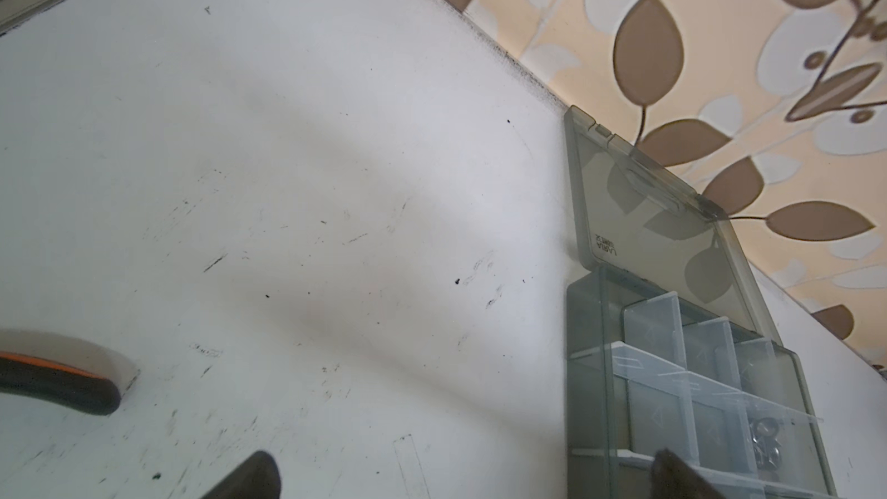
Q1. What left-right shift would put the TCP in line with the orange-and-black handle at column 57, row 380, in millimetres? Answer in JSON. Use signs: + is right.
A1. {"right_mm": -164}

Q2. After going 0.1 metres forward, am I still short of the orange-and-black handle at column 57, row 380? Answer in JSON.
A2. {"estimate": false}

